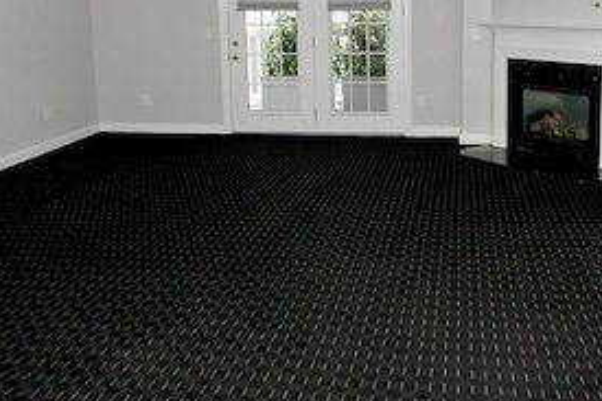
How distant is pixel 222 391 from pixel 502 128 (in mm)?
5172

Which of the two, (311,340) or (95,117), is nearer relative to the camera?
(311,340)

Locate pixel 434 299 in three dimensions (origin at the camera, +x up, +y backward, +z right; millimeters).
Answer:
(-491, -4130, 672)

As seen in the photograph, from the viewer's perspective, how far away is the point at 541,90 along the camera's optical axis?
714cm

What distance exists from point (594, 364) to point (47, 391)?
2183 mm

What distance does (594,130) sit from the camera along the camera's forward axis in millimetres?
6667

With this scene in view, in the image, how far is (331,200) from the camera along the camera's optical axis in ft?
20.3

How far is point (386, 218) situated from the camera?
5.62 metres

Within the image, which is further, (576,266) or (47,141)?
(47,141)

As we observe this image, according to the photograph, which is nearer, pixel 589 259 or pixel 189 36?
pixel 589 259

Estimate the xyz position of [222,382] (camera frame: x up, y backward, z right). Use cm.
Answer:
(-72, -337, -30)

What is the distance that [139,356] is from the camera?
3647 mm

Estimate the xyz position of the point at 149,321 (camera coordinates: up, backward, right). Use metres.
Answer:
(-0.56, -4.02, -0.70)

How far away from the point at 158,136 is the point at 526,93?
4034mm

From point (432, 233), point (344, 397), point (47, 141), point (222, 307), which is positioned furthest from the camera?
point (47, 141)

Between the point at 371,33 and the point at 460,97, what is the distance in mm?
1200

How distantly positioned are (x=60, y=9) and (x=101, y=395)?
6.05 m

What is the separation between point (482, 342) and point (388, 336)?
420 mm

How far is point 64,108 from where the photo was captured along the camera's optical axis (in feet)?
28.4

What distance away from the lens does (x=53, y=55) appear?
8.42 meters

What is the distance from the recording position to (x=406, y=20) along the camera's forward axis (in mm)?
8504

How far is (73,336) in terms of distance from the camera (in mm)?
3892

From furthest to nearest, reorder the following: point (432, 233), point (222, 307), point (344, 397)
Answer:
1. point (432, 233)
2. point (222, 307)
3. point (344, 397)
